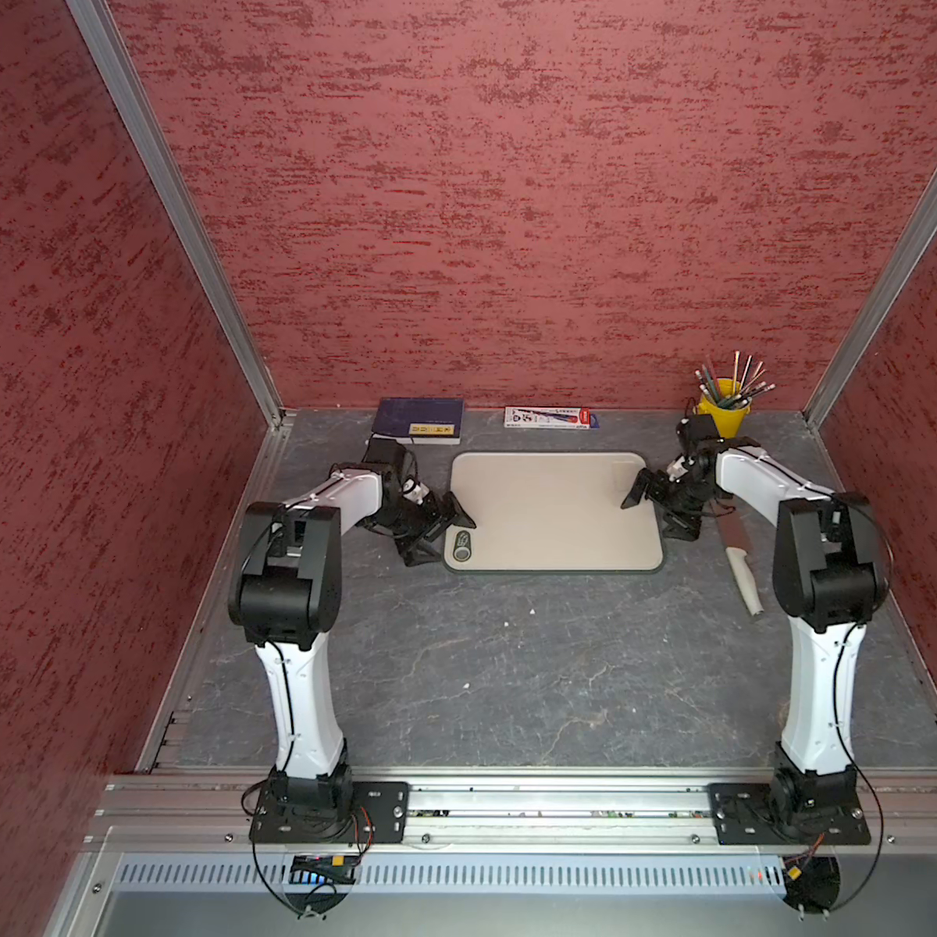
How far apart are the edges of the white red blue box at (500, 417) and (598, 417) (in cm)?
21.1
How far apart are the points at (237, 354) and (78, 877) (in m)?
0.84
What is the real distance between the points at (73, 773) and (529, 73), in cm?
109.0
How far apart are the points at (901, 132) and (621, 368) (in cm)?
57.5
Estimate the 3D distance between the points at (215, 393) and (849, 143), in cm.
112.7
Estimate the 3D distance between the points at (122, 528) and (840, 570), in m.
0.92
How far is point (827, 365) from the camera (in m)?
1.17
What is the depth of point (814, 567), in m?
0.59
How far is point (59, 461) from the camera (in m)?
0.69
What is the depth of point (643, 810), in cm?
77.1
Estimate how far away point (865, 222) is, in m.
0.94
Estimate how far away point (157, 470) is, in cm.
87.7
